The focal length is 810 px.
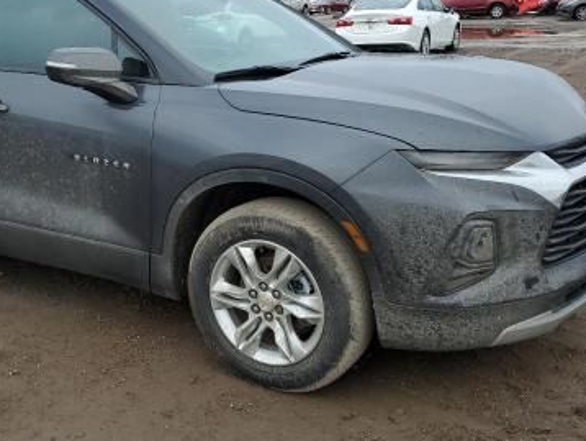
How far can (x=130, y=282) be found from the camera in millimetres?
3777

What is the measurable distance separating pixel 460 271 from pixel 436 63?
133cm

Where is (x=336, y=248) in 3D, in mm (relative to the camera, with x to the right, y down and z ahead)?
(166, 108, 3192)

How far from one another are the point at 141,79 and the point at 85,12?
51 centimetres

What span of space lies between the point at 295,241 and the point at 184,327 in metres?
1.16

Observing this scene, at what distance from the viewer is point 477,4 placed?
3747cm

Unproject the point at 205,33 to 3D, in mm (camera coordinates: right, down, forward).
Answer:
(-429, -916, 3905)

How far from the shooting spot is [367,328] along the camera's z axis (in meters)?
3.26

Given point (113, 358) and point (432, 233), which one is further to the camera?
point (113, 358)

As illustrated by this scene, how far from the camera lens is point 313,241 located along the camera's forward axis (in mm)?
3199

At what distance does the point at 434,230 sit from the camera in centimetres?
303

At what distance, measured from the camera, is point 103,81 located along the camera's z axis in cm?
345

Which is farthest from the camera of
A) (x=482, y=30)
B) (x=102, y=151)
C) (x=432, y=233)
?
(x=482, y=30)

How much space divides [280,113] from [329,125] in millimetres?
220

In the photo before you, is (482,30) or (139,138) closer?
(139,138)

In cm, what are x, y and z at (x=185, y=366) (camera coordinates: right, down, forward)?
(-50, 67, 371)

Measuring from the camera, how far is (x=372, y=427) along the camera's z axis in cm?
327

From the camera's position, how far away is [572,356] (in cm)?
387

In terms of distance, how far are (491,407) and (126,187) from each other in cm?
181

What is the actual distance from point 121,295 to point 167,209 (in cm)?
117

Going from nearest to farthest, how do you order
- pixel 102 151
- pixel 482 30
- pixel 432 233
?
1. pixel 432 233
2. pixel 102 151
3. pixel 482 30

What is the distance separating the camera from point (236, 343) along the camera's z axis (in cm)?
348

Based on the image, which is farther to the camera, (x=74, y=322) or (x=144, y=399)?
(x=74, y=322)
